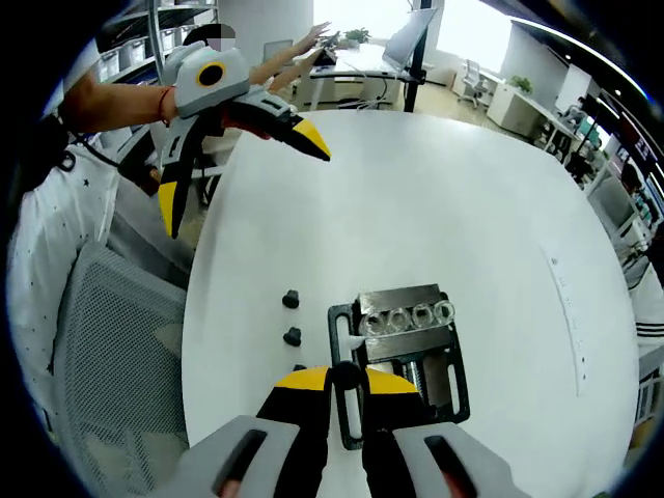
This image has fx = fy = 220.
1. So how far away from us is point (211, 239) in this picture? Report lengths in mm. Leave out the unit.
275
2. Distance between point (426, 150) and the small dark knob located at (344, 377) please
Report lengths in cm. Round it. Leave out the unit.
44
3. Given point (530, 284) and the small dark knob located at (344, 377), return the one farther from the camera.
point (530, 284)
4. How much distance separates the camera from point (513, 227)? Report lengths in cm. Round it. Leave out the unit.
30
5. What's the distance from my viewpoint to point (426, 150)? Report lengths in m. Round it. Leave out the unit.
0.39
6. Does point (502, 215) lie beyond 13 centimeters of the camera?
Yes
